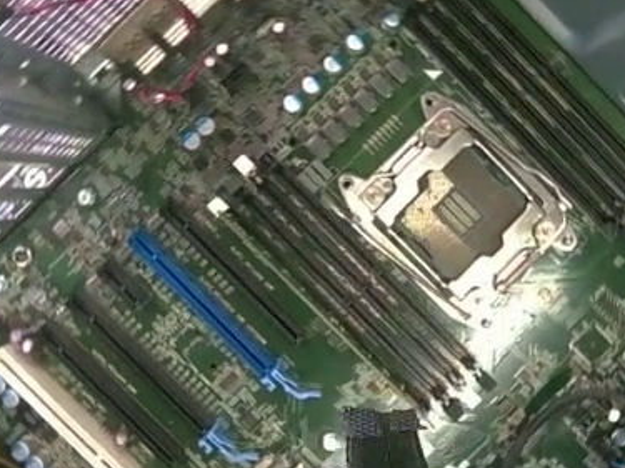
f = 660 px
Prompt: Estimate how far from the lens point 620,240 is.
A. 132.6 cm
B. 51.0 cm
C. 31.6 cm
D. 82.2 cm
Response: C

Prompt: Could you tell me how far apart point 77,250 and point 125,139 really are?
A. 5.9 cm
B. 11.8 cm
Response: A

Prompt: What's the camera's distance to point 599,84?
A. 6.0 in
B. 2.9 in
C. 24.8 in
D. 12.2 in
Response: D

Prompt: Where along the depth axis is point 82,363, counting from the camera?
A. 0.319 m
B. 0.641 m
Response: A

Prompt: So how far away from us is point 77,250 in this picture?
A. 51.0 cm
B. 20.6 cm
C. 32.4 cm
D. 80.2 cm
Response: C

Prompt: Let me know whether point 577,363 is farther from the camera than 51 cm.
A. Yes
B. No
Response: B

